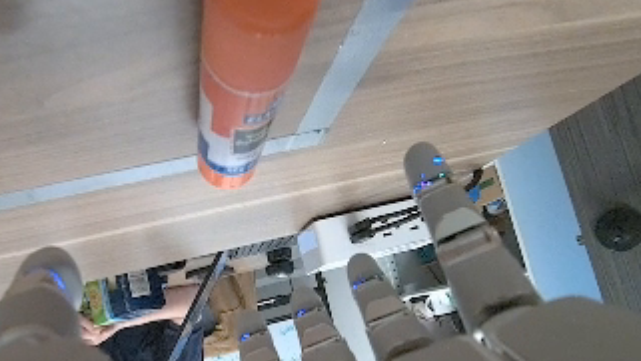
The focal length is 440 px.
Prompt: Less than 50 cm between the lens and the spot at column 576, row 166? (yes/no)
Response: No.

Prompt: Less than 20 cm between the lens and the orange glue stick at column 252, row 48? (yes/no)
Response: Yes.

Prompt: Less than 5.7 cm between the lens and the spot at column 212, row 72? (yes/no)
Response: No.

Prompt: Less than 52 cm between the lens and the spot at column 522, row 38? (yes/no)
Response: Yes.

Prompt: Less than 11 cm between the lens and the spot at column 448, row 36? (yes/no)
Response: No.

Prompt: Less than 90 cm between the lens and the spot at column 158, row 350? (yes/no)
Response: No.

